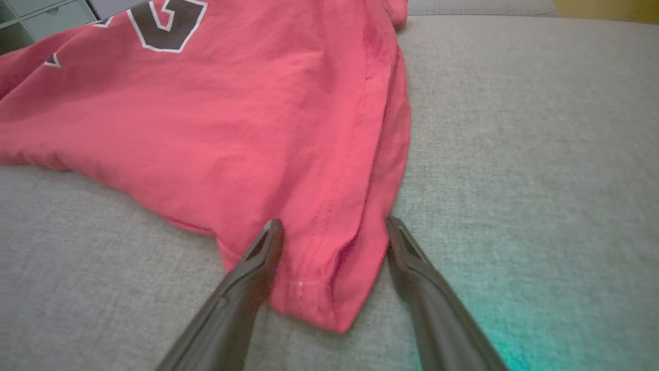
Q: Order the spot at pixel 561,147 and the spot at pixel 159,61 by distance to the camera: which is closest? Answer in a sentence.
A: Comparing the spot at pixel 561,147 and the spot at pixel 159,61, the smaller distance from the camera belongs to the spot at pixel 561,147.
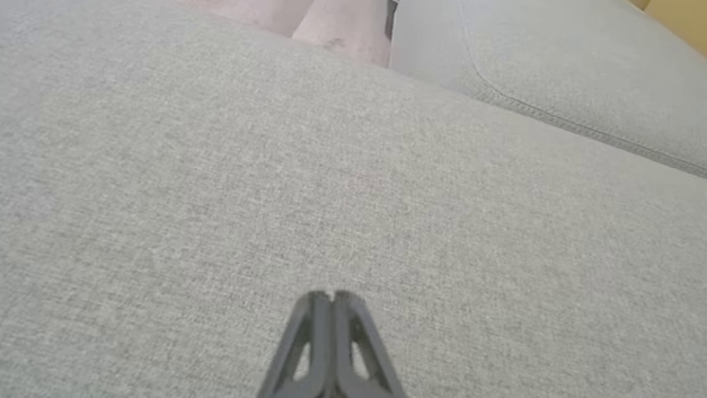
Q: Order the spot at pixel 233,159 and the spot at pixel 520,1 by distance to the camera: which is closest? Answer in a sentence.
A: Comparing the spot at pixel 233,159 and the spot at pixel 520,1, the smaller distance from the camera belongs to the spot at pixel 233,159.
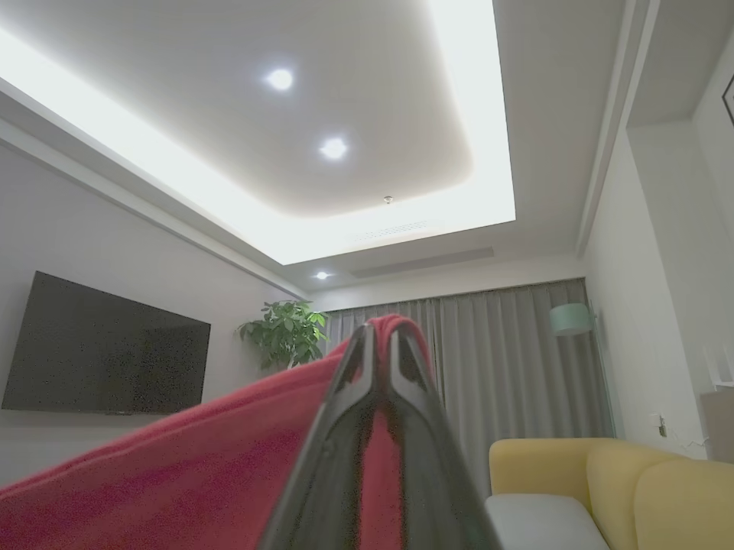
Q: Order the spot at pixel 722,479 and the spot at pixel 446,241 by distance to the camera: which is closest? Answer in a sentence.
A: Comparing the spot at pixel 722,479 and the spot at pixel 446,241, the smaller distance from the camera belongs to the spot at pixel 722,479.
